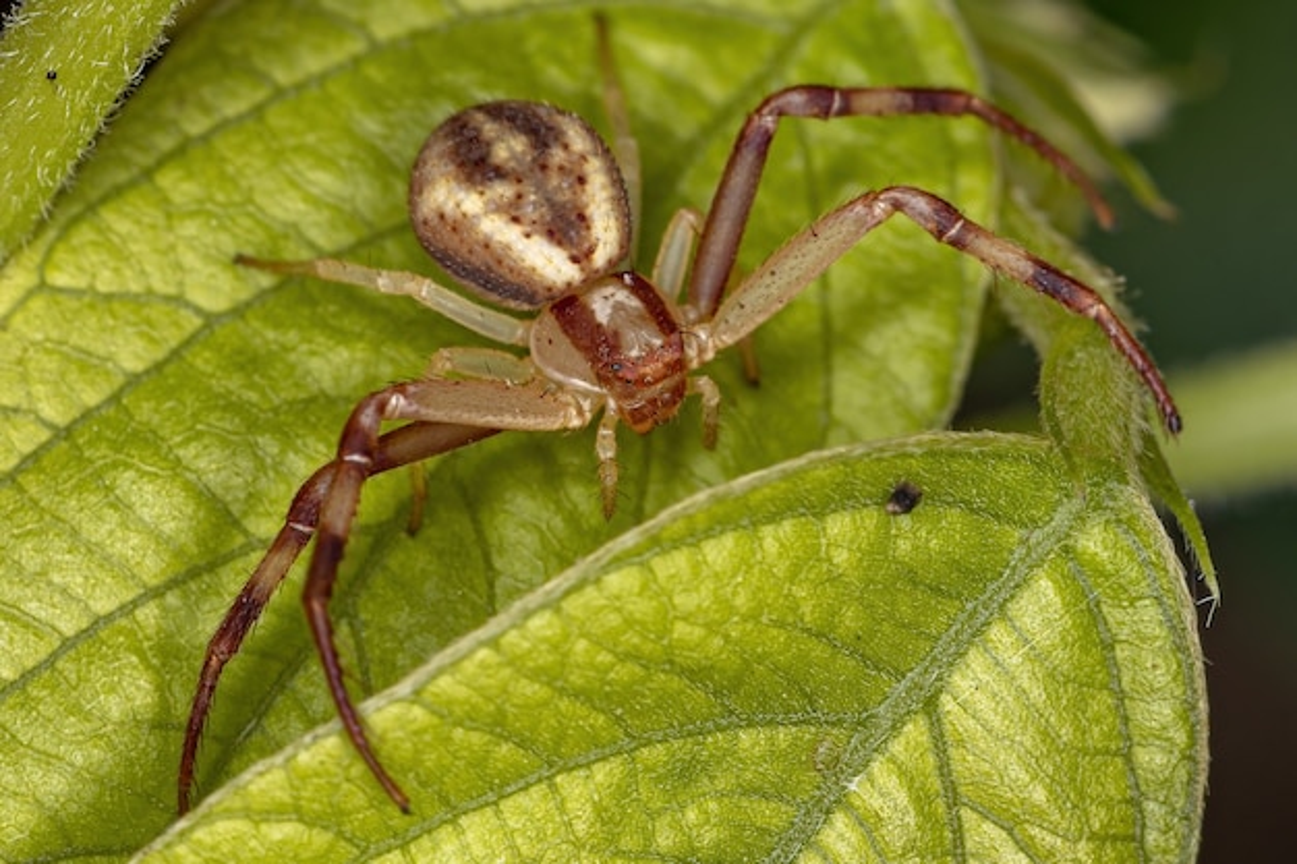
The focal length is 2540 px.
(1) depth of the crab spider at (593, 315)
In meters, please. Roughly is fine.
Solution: 0.04 meters
